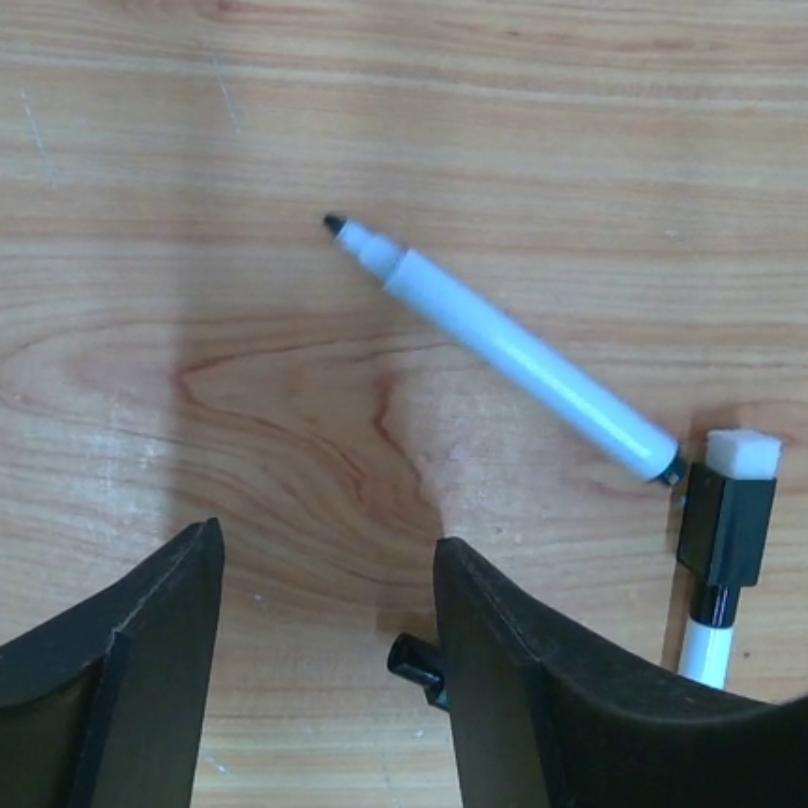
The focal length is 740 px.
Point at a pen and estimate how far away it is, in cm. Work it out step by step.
Location: (432, 291)
Opposite edges: (327, 216), (681, 475)
Apparent size = sqrt((681 - 327)**2 + (475 - 216)**2) = 439 px
Real size ~ 9.0 cm
Depth = focal length * real size / apparent size = 740 * 9.0 / 439 = 15.2 cm
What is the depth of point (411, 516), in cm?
15.4
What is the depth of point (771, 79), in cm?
13.7
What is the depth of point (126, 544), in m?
0.152
